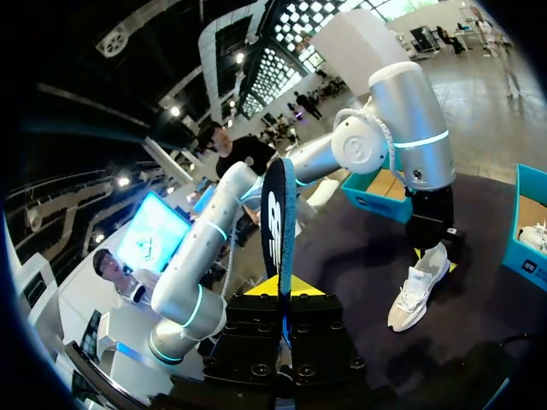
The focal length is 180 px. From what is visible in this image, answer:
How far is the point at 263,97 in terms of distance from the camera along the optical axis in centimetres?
643.9

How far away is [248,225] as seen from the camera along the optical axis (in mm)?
3777

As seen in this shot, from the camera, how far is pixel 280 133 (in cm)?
672.1

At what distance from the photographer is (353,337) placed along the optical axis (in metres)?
0.45

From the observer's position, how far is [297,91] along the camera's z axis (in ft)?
20.49

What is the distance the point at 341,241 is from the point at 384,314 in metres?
0.42

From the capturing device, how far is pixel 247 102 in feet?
21.21

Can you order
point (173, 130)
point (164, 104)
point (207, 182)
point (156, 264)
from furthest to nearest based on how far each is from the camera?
1. point (173, 130)
2. point (164, 104)
3. point (207, 182)
4. point (156, 264)

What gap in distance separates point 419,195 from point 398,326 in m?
0.37

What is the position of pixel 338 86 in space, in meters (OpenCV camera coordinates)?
(2.138, -5.029, 5.860)

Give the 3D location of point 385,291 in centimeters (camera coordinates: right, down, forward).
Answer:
(33.8, 27.6, 49.4)

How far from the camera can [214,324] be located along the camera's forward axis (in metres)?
0.34

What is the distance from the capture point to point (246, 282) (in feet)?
8.59

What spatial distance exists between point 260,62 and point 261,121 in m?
2.69

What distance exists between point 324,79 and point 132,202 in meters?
8.91

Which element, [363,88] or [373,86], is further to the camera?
[363,88]

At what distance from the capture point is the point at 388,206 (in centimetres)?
61.5

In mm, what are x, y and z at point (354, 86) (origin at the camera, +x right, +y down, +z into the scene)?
(2331, -4188, 4735)

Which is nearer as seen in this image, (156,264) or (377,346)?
(377,346)

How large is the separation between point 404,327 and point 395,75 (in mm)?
560

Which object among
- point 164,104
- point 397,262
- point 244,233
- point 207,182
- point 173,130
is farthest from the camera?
point 173,130

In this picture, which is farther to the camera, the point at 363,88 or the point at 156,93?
the point at 363,88

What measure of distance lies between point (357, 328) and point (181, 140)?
7882 mm
